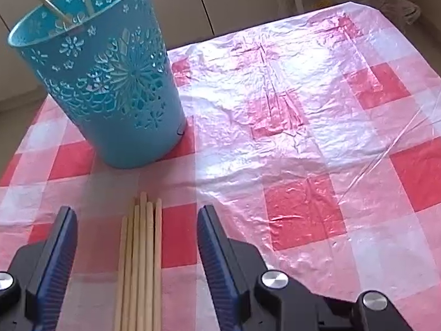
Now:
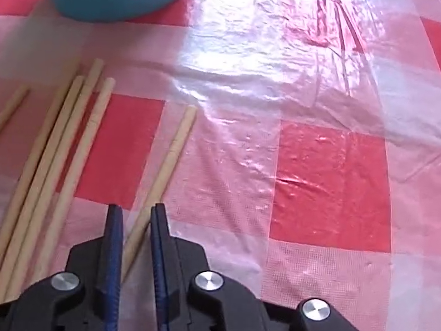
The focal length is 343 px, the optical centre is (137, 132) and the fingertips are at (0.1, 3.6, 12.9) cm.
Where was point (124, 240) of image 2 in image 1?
[197, 279]
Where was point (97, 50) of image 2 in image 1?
[145, 185]
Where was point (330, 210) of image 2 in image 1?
[304, 225]
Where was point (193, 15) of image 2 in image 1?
[196, 144]
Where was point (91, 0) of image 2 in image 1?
[132, 156]
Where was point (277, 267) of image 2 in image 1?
[282, 263]
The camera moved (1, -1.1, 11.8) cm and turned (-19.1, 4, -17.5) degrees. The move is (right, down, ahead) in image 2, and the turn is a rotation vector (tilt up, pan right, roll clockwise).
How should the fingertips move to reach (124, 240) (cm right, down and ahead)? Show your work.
In image 1: (197, 279)
Lens distortion: too large to triangulate
Depth: about 12.8 cm
Right of the camera: about -0.5 cm
Down from the camera: about 4.2 cm
Offset = (right, down, depth) - fingertips = (-0.5, 4.2, 12.8) - (0.1, 3.6, 12.9) = (-0.6, 0.6, -0.1) cm
Between the fingers? yes
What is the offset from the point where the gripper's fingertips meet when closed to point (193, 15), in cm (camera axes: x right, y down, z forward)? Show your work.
In image 1: (196, 144)
Lens distortion: too large to triangulate
Depth: about 19.6 cm
Right of the camera: about 3.4 cm
Down from the camera: about -7.0 cm
Offset = (right, down, depth) - fingertips = (3.4, -7.0, 19.6) - (0.1, 3.6, 12.9) = (3.3, -10.6, 6.7) cm
Between the fingers? no
